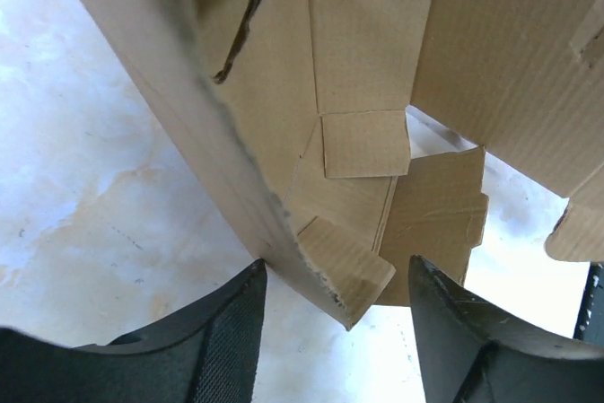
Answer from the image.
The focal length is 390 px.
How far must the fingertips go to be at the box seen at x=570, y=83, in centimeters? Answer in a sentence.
The gap between the jaw tips and the box seen at x=570, y=83 is about 12.0 centimeters.
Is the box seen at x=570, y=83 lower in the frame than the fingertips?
No.
